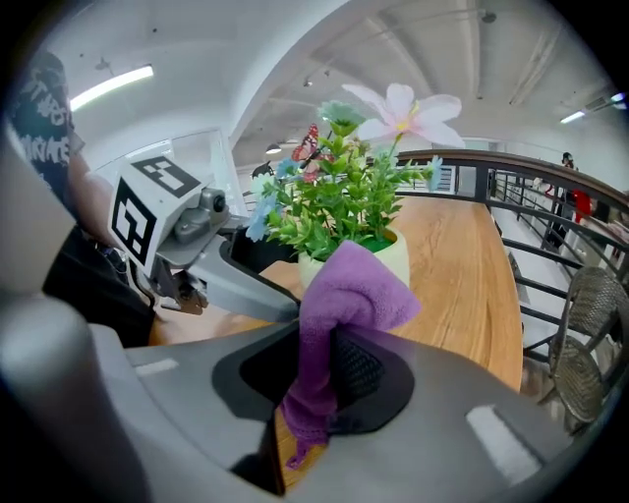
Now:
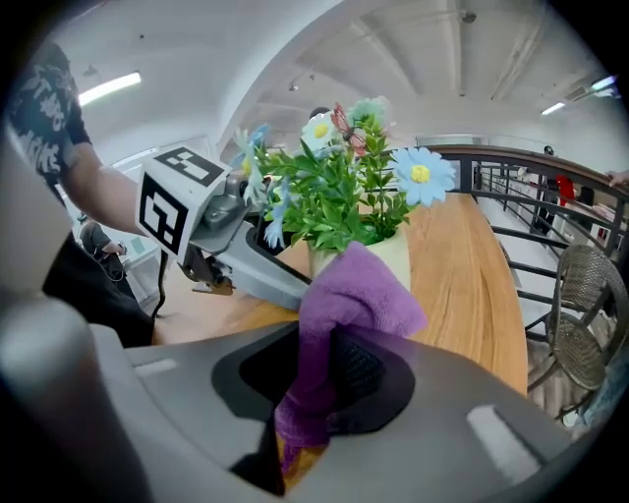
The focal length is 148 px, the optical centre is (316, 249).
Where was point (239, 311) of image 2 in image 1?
[228, 320]
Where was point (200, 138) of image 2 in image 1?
[212, 131]
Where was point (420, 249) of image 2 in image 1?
[423, 268]
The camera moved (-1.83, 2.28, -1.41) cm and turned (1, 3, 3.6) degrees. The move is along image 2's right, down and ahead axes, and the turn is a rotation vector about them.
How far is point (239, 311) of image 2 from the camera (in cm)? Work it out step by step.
Match in image 1: (228, 320)
Lens distortion: too large to triangulate
Depth by eye ≈ 17.9 cm
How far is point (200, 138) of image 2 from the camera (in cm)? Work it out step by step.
Match in image 1: (212, 131)
Lens distortion: too large to triangulate
Depth by eye ≈ 193.4 cm
